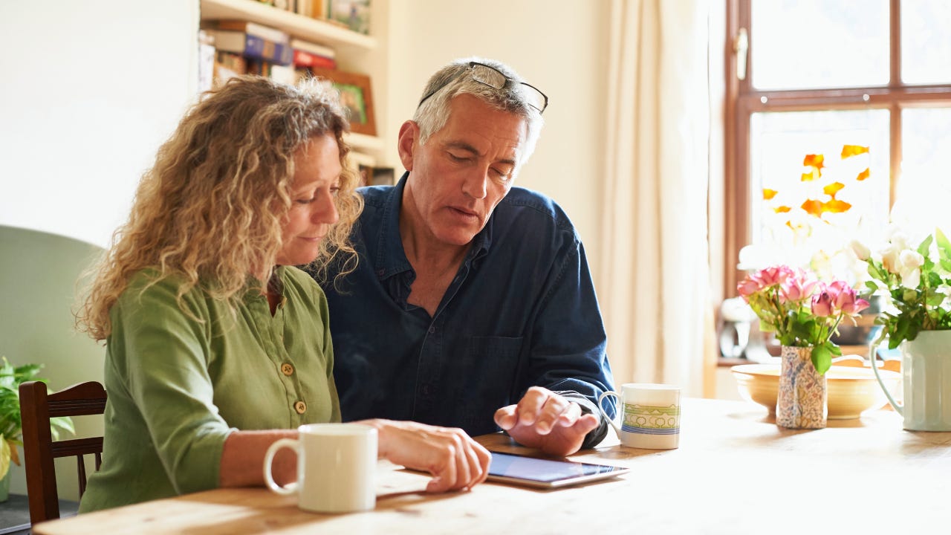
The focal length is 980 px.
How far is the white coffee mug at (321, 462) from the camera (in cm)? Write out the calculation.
Edges: (262, 468), (377, 468)
True size ≈ 11.8 cm
Apparent size = 377 - 262 = 115 px
Distance = focal length × true size / apparent size = 980 × 11.8 / 115 = 100.6 cm
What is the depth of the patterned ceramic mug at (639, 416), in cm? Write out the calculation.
Edges: (599, 410), (681, 410)
True size ≈ 12.7 cm
Apparent size = 681 - 599 = 82 px
Distance = focal length × true size / apparent size = 980 × 12.7 / 82 = 151.8 cm
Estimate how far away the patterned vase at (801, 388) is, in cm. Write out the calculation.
Edges: (801, 347), (801, 429)
True size ≈ 15.1 cm
Apparent size = 429 - 347 = 82 px
Distance = focal length × true size / apparent size = 980 × 15.1 / 82 = 180.5 cm
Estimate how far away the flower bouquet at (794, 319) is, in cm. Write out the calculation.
Edges: (741, 282), (840, 355)
True size ≈ 22.7 cm
Apparent size = √((840 - 741)² + (355 - 282)²) = 123 px
Distance = focal length × true size / apparent size = 980 × 22.7 / 123 = 180.9 cm
